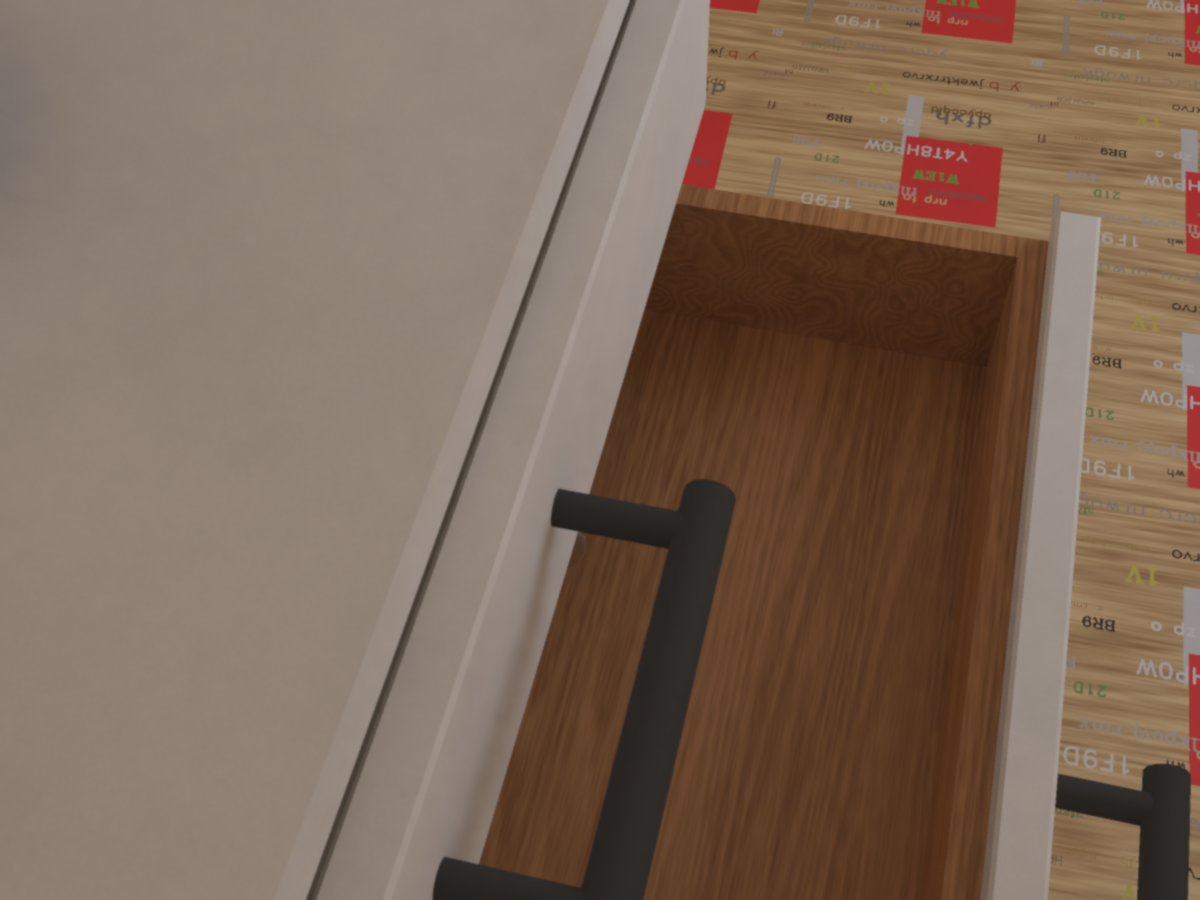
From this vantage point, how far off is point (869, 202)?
~877 mm
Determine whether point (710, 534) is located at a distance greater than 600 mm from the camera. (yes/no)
No
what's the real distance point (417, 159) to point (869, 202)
~603 mm
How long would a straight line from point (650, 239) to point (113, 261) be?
~134 mm
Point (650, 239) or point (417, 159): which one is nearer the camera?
Point (417, 159)
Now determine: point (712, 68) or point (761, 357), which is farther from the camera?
Point (712, 68)
